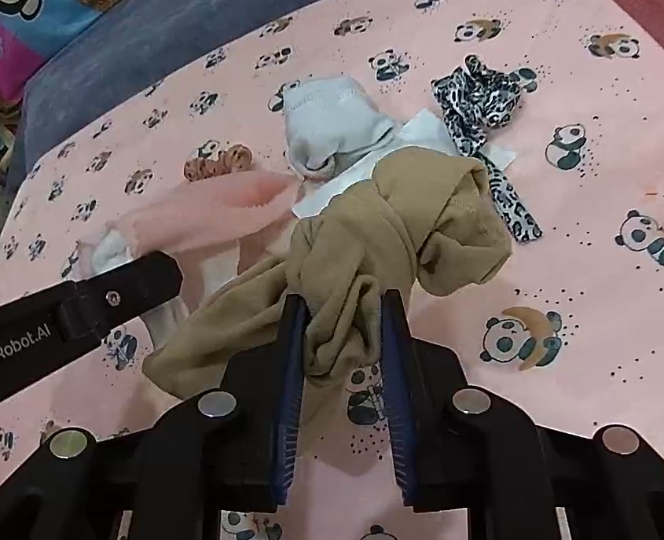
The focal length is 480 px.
depth of the surface at 249,380 ... 3.5 inches
further back: the surface at 137,112 or the surface at 111,406 ... the surface at 137,112
d(the surface at 145,185, the surface at 295,478) ... 10.8 inches
est. distance the surface at 249,380 to the surface at 225,67 ... 15.8 inches
point-to-point distance the surface at 111,406–the surface at 33,115 ... 24.3 inches
range delta the surface at 145,185 minus the surface at 295,478 ... 6.8 inches
depth reading for the surface at 225,67 ... 16.7 inches
distance from camera to the surface at 33,115 ... 26.1 inches
